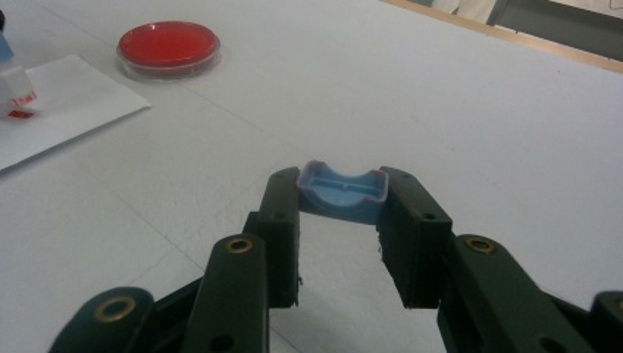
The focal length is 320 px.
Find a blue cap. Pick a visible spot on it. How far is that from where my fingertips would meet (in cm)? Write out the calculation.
Where the fingertips would meet: at (336, 194), depth ≈ 11.2 cm
Blue cap: at (341, 193), depth ≈ 8.2 cm
Forward = object depth - fingertip depth = 8.2 - 11.2 = -3.0 cm
Right of the fingertips ≈ -0.1 cm
Down from the fingertips ≈ -0.2 cm
Straight-line distance = sqrt(forward^2 + right^2 + down^2) = sqrt((-3.0)^2 + (-0.1)^2 + (-0.2)^2) = 3.0 cm
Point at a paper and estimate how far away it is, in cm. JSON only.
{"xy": [72, 103], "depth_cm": 21.8}
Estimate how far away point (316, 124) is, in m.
0.23
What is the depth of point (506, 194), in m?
0.19
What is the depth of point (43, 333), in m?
0.12
